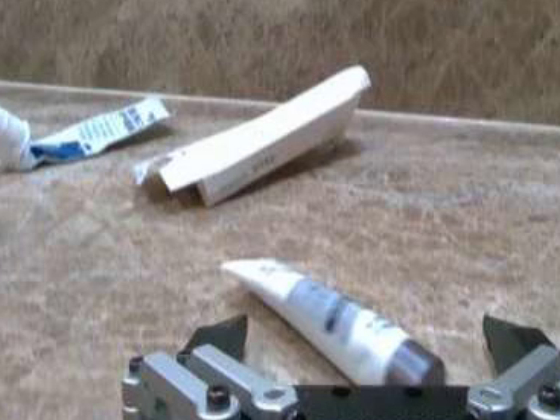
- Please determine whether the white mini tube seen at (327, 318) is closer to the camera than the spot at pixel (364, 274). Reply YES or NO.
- YES
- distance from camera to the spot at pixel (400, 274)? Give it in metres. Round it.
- Close to 0.26 m.
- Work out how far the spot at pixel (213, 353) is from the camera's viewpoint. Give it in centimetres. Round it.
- The spot at pixel (213, 353) sits about 16 cm away.
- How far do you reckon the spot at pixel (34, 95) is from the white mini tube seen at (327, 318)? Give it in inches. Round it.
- Just about 19 in.
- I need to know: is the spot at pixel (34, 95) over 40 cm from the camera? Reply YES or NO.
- YES
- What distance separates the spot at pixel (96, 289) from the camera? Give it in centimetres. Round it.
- Approximately 27 cm.
